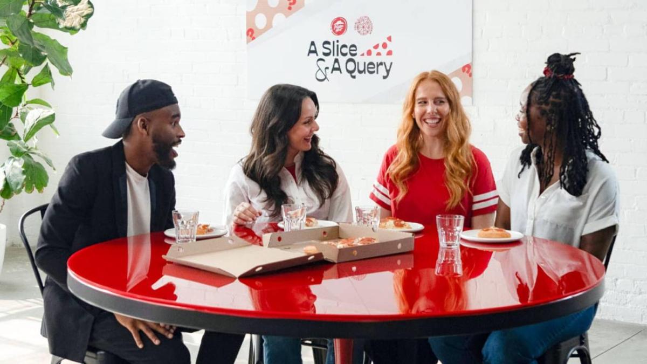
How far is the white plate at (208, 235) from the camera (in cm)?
278.7
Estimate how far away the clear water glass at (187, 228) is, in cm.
256.1
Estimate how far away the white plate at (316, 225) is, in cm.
297.1
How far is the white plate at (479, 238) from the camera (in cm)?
267.6
